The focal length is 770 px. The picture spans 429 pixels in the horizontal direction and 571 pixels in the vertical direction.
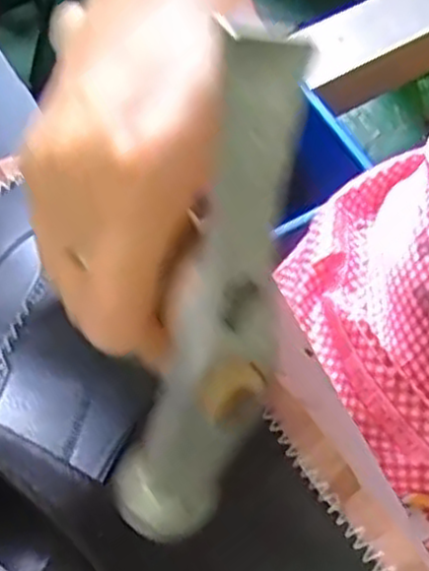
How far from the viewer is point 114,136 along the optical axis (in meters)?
0.209

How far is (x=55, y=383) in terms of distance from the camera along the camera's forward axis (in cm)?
31.4

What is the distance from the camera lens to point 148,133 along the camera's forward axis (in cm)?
20.5

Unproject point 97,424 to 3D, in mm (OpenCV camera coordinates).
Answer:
(-46, 55, 302)

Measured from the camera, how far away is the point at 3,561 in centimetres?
25.9

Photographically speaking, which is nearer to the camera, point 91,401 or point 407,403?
point 91,401

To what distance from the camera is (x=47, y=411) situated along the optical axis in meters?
0.307

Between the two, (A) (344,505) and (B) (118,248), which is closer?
(B) (118,248)

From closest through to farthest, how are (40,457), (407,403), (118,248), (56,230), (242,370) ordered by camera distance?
(242,370), (118,248), (56,230), (40,457), (407,403)

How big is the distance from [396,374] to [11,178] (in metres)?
0.226

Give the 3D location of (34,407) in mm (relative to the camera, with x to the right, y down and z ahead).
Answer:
(-72, 49, 308)

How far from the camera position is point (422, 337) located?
0.406m

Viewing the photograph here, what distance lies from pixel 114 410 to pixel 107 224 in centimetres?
11.9

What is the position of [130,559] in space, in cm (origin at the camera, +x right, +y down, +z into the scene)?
(-3.1, 10.2, 28.3)

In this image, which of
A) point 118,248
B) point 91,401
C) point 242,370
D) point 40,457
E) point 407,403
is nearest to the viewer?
point 242,370

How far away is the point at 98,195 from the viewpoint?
0.677 feet

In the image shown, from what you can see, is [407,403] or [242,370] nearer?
[242,370]

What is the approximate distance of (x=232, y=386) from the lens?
18.2 cm

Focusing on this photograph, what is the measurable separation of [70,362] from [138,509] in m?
0.107

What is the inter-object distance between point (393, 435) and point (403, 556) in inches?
5.20

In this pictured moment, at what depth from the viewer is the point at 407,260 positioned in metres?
0.422

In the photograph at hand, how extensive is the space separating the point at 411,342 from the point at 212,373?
0.255 metres
